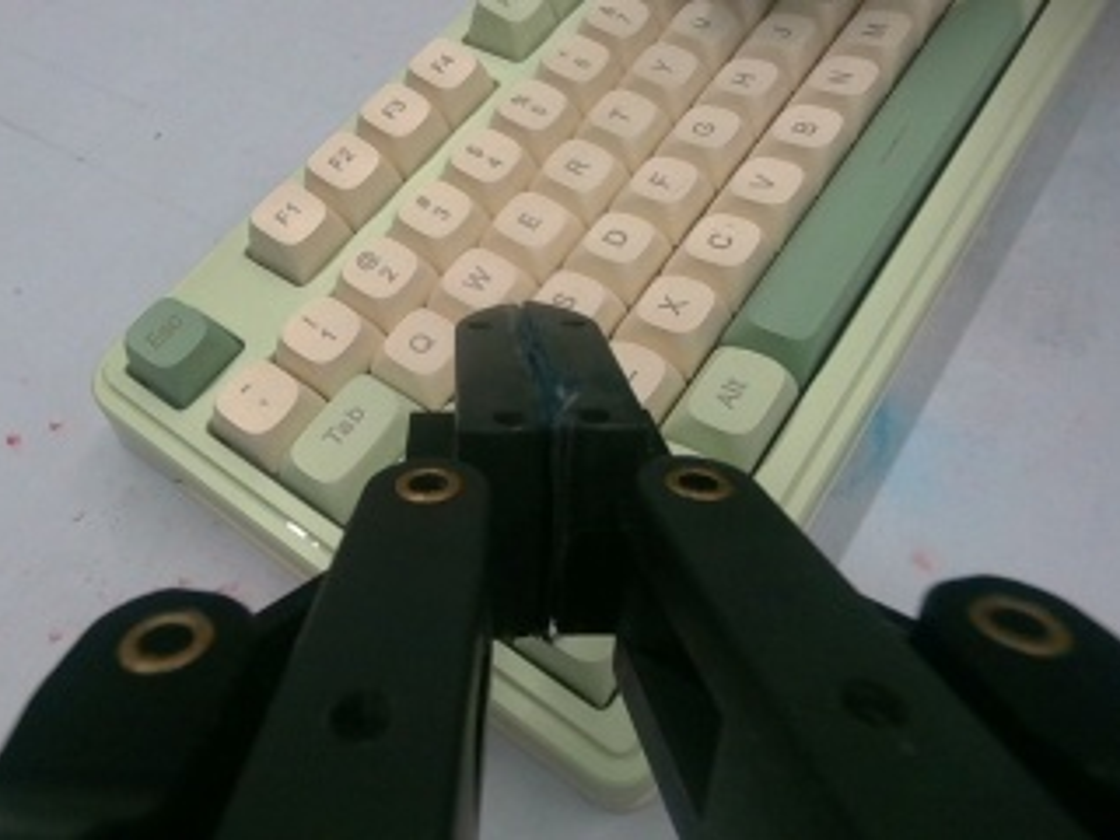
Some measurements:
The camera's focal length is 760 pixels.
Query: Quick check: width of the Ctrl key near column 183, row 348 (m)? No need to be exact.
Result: 0.02
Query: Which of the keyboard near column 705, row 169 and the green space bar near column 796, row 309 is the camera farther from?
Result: keyboard
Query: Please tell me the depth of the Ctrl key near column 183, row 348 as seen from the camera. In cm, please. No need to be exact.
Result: 16
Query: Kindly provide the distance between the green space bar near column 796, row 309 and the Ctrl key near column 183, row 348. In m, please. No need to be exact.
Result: 0.12
